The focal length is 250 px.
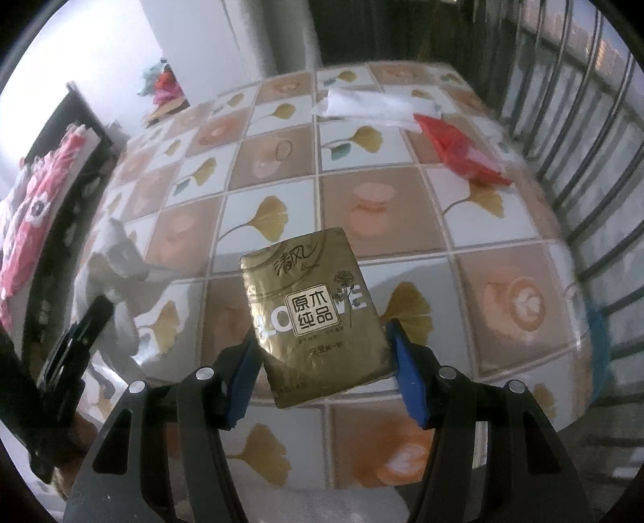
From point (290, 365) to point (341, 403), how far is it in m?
0.085

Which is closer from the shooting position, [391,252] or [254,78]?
[391,252]

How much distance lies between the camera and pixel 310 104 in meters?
0.319

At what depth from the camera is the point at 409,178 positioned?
9.19 inches

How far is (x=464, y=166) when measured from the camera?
0.666 ft

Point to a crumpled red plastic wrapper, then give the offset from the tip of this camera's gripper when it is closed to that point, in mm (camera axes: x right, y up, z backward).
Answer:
(459, 151), offset (133, 150, -78)

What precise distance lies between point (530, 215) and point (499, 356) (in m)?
0.155

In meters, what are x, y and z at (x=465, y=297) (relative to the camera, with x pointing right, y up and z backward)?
(0.111, -0.026, -0.175)

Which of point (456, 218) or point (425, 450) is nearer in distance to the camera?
point (425, 450)

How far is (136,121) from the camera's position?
1136mm

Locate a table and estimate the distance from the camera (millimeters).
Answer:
(503, 225), 195 millimeters

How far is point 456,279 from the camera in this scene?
0.183 m

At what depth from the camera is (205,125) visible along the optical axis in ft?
1.153

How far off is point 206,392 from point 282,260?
0.068 m

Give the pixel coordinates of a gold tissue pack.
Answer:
(310, 314)

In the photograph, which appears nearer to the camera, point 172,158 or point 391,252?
point 391,252

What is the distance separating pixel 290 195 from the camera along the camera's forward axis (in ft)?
0.805

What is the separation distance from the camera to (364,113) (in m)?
0.284

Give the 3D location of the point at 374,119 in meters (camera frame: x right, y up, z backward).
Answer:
(0.062, 0.187, -0.279)

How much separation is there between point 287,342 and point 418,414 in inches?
2.41

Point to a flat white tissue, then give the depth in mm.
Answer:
(374, 107), 285 mm
